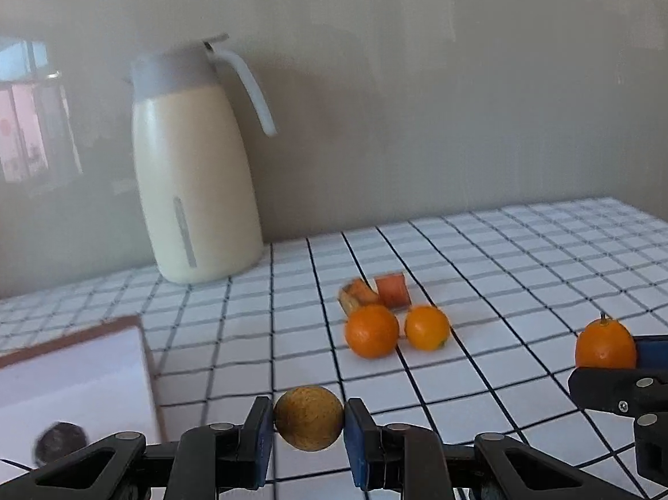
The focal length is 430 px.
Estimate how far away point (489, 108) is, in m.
0.529
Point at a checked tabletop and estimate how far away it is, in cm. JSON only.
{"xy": [528, 277], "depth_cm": 38.9}
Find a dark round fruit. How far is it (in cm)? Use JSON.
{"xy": [61, 440], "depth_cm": 22.7}
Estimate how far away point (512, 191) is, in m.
0.586
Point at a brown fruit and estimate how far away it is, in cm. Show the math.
Position in the image: (308, 418)
Opposite edges: (308, 386), (308, 451)
Apparent size = 451 - 386 = 65 px
Real size ≈ 2.3 cm
Distance from the camera = focal length × real size / apparent size = 430 × 2.3 / 65 = 15.2 cm
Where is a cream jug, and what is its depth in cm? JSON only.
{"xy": [195, 180], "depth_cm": 43.1}
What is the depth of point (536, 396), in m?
0.247
